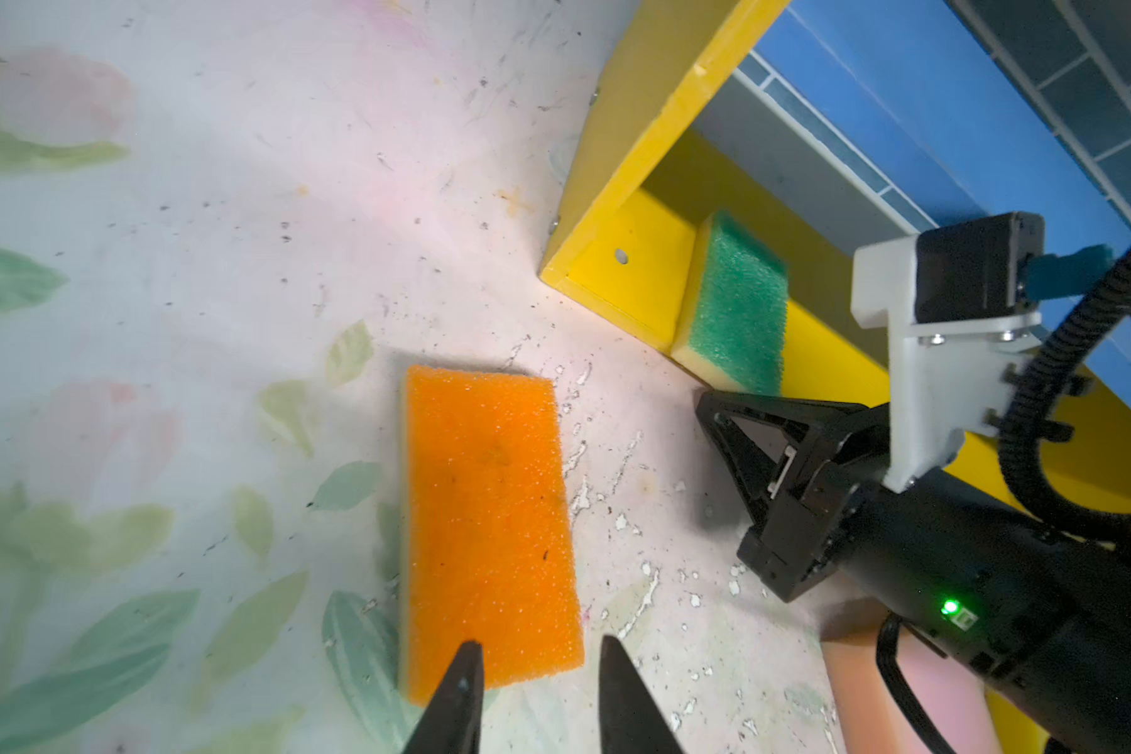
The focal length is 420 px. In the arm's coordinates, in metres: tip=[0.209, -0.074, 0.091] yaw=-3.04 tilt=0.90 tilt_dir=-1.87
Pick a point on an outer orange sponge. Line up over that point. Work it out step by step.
Outer orange sponge: at (487, 587)
Going straight down, the gripper lands at: (446, 626)
Error right in the image ≈ 0.016 m
Error up in the image ≈ 0.011 m
Image right, in the arm's axes = (cos(yaw), sin(yaw)) = (cos(-3.04), sin(-3.04)) = (-0.995, -0.101)
Image up, in the arm's axes = (-sin(yaw), cos(yaw)) = (0.101, -0.995)
Move = error right · image right + error up · image up = 0.016 · (-0.995, -0.101) + 0.011 · (0.101, -0.995) = (-0.015, -0.013) m
Target = tip + move = (0.209, -0.074) + (-0.015, -0.013) = (0.194, -0.087) m
Distance to move = √((-0.015)² + (-0.013)²) = 0.01985 m
Lined up before the move (within 0.02 m)? 0.01985 < 0.02, so yes
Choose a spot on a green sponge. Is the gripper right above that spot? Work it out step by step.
Green sponge: at (726, 347)
Going straight down, the gripper lands at: (446, 626)
Error right in the image ≈ 0.153 m
Error up in the image ≈ 0.131 m
Image right, in the arm's axes = (cos(yaw), sin(yaw)) = (cos(-3.04), sin(-3.04)) = (-0.995, -0.101)
Image up, in the arm's axes = (-sin(yaw), cos(yaw)) = (0.101, -0.995)
Move = error right · image right + error up · image up = 0.153 · (-0.995, -0.101) + 0.131 · (0.101, -0.995) = (-0.139, -0.146) m
Target = tip + move = (0.209, -0.074) + (-0.139, -0.146) = (0.070, -0.220) m
Distance to move = √((-0.139)² + (-0.146)²) = 0.202 m
Lined up (within 0.02 m)? 0.202 ≥ 0.02, so no
